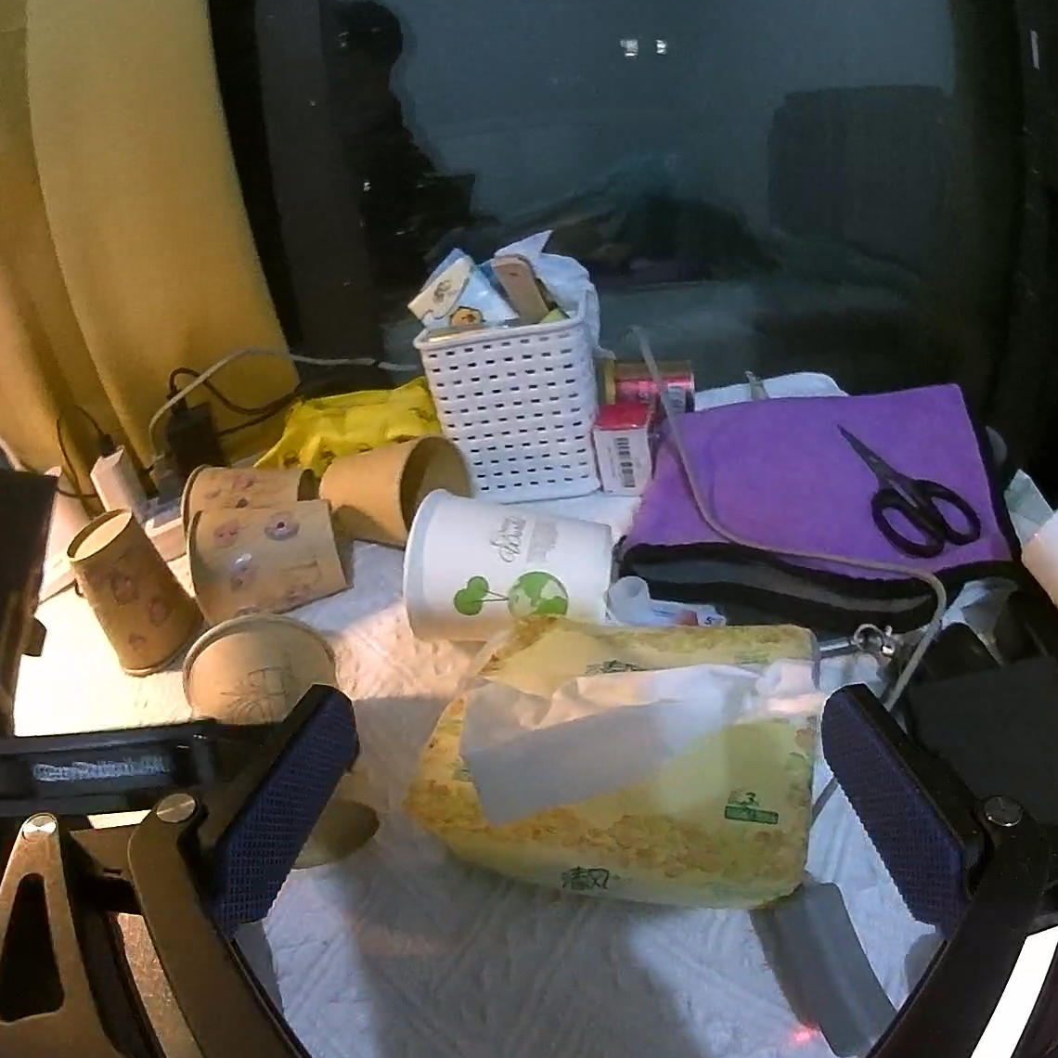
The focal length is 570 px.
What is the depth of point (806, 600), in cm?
24.2
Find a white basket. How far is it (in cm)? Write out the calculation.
Location: (513, 393)
Edge pixels: (440, 420), (597, 404)
Size in pixels = sqrt((597 - 440)**2 + (420 - 404)**2) = 158 px
True size ~ 9.5 cm
Distance from the camera = focal length * true size / size in pixels = 570 * 9.5 / 158 = 34.3 cm
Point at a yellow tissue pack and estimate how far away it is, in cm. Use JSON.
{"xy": [715, 830], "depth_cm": 13.4}
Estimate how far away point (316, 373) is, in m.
0.41
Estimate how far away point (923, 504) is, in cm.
25.8
